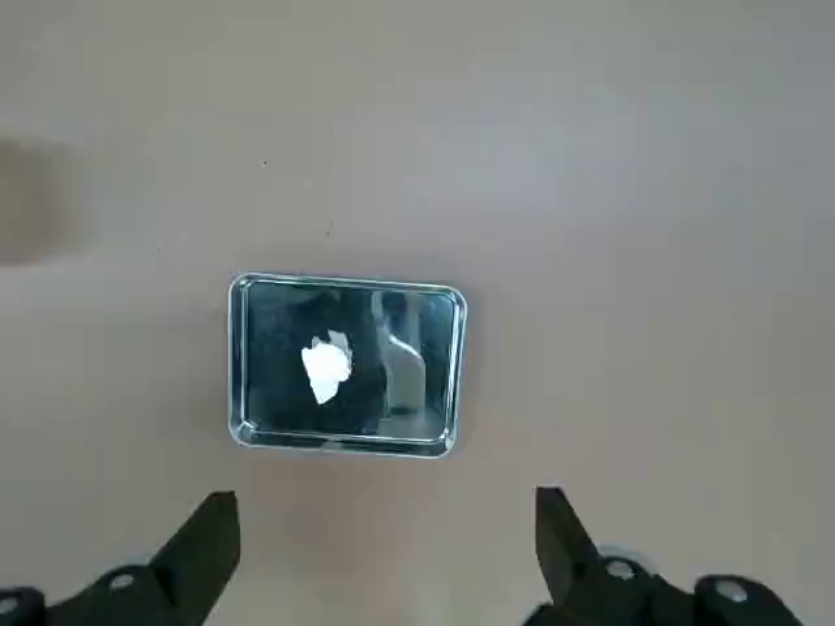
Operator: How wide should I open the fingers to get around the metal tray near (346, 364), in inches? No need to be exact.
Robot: 11
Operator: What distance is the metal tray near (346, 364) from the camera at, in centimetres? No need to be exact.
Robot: 59
